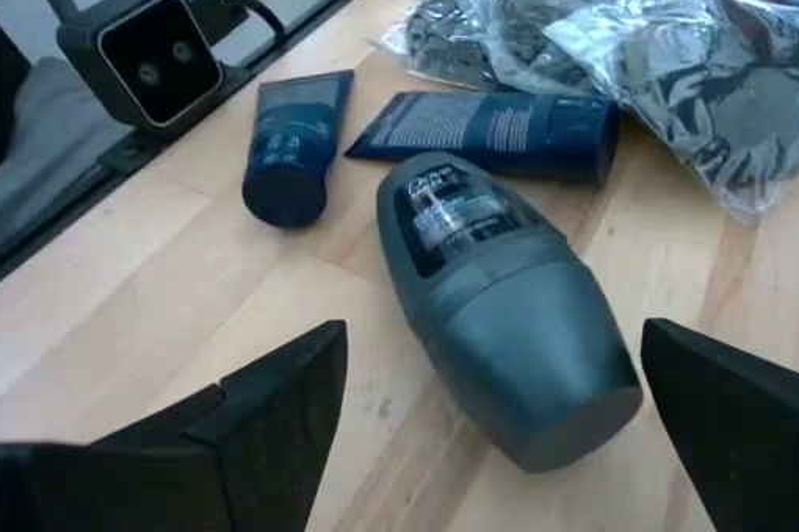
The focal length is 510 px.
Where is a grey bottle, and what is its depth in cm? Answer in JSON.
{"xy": [488, 307], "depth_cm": 11.1}
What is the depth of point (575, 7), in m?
0.195
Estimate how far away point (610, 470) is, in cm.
12.7
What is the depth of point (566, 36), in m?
0.185
